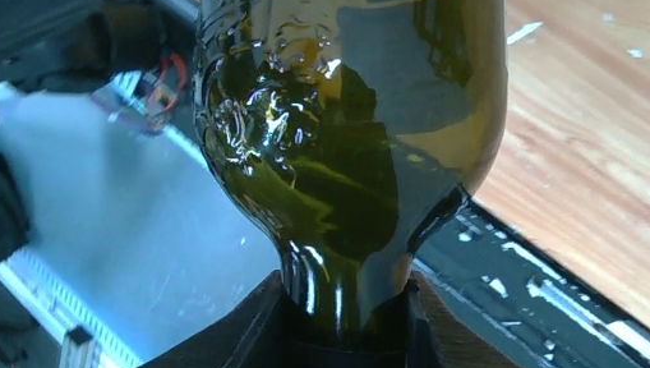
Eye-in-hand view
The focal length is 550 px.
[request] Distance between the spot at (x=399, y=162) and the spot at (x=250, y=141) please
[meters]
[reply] 0.030
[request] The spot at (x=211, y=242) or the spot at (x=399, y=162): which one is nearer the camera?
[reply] spot at (x=399, y=162)
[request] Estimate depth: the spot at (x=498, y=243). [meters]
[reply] 0.388
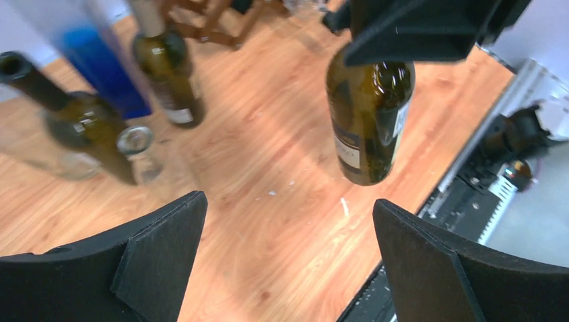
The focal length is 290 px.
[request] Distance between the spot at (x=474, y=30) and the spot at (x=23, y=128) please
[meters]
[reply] 0.462
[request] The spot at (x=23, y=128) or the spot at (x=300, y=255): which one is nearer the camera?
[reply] spot at (x=23, y=128)
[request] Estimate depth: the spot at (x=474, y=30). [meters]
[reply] 0.174
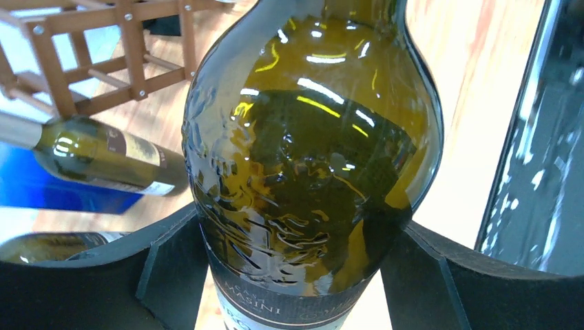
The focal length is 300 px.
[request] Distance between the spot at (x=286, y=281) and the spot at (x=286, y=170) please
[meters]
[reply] 0.039
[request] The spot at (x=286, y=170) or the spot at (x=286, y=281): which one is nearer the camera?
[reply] spot at (x=286, y=170)
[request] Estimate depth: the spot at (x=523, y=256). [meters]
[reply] 0.353
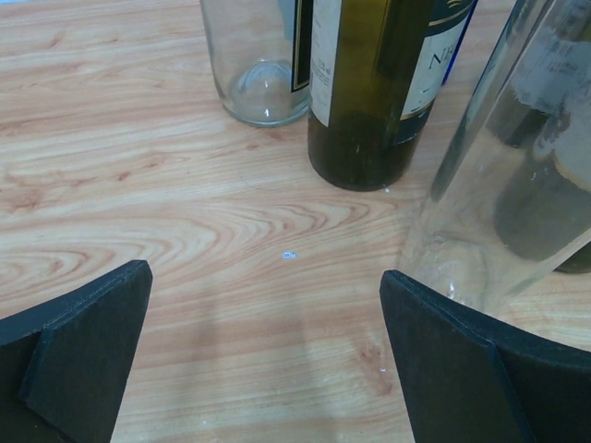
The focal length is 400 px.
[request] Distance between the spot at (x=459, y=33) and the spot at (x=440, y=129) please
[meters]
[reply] 0.122
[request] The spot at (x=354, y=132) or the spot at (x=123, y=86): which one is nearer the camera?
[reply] spot at (x=354, y=132)
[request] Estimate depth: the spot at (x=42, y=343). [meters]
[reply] 0.077
